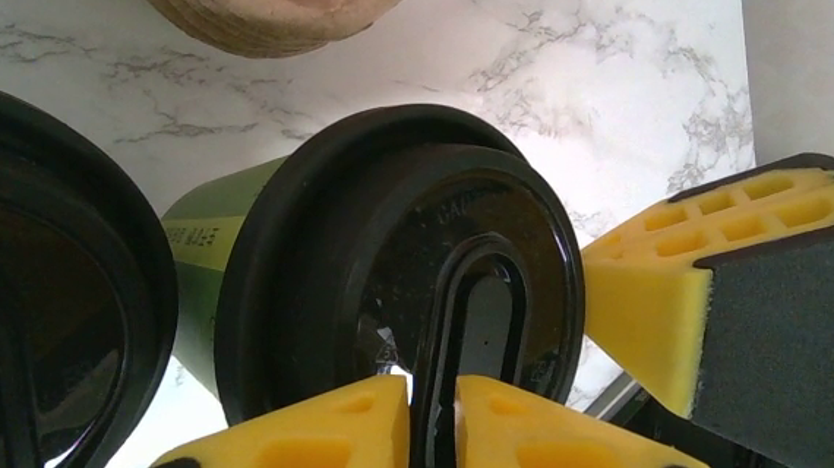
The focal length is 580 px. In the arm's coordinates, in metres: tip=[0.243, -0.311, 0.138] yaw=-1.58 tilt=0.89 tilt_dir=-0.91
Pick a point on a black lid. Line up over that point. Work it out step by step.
Black lid: pixel (406, 249)
Spot straight below the gripper: (410, 396)
Gap right in the picture ~ 0.000 m
Gap up in the picture ~ 0.025 m
Picture right, in the arm's axes = (cos(yaw), sin(yaw)) = (cos(-1.58), sin(-1.58)) = (-0.009, -1.000)
Picture up, in the arm's axes = (-sin(yaw), cos(yaw)) = (1.000, -0.009)
Move = gap right * picture right + gap up * picture up = 0.000 * (-0.009, -1.000) + 0.025 * (1.000, -0.009) = (0.025, 0.000) m
Target = tip + move = (0.243, -0.311) + (0.025, 0.000) = (0.268, -0.311) m
Length of the move = sqrt(0.025**2 + 0.000**2) = 0.025 m
Lined up already (within 0.02 m)? 0.025 >= 0.02, so no
